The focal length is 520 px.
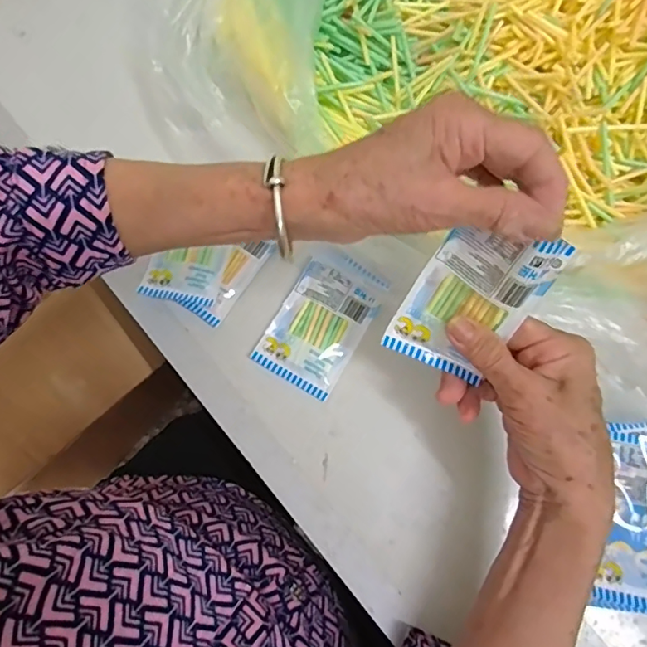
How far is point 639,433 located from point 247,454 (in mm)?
270

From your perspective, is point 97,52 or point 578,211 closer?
point 578,211

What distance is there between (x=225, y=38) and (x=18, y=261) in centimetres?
24.7

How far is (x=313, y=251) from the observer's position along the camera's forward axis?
1.332 feet

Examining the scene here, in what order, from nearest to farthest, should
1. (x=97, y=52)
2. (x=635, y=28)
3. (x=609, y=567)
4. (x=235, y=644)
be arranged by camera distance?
(x=235, y=644) → (x=609, y=567) → (x=635, y=28) → (x=97, y=52)

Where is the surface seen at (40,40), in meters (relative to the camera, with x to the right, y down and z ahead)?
(-0.273, -0.273, 0.500)

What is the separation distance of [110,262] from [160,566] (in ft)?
0.553

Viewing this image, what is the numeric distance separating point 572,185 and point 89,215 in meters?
0.331

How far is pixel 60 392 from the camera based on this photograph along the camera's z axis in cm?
53.7

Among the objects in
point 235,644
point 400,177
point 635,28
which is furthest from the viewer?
point 635,28

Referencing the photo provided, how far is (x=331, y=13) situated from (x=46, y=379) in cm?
43.6

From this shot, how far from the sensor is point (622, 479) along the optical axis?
344 millimetres

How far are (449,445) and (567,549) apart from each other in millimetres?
119

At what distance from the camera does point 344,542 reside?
0.356 metres

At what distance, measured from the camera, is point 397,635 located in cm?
33.7

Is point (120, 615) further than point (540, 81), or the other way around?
point (540, 81)

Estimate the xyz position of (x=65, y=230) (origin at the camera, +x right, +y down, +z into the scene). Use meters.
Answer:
(-0.129, -0.047, 0.260)

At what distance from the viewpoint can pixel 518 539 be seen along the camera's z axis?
11.34 inches

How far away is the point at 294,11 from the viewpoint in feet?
1.272

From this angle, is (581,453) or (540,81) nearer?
(581,453)

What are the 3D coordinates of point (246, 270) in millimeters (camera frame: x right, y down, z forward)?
(-61, -42, 410)

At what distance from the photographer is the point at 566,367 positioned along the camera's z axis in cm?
27.5

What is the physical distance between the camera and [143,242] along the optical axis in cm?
27.0
